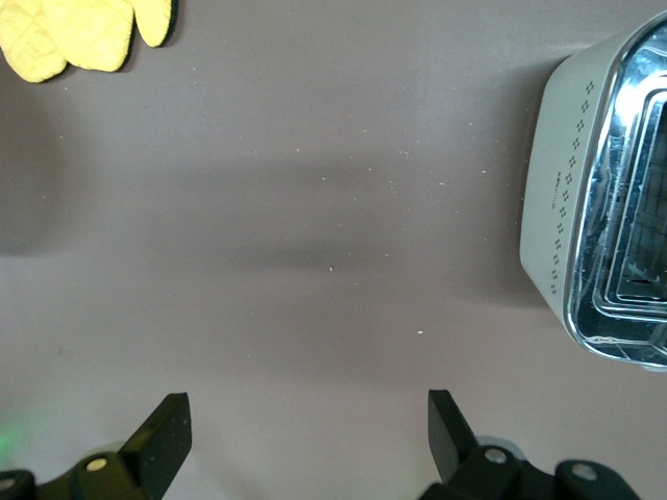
Point to the toaster, then give the depth in centimeters. Answer 'null' if you can't see it. column 584, row 208, 28.5 cm
What's the depth to the spot at column 385, row 454? [centimeters] Digits only. 59.6
